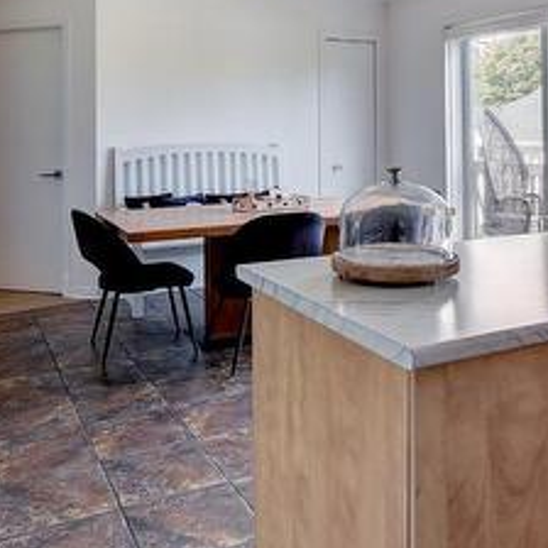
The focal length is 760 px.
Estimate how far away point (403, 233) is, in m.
1.812
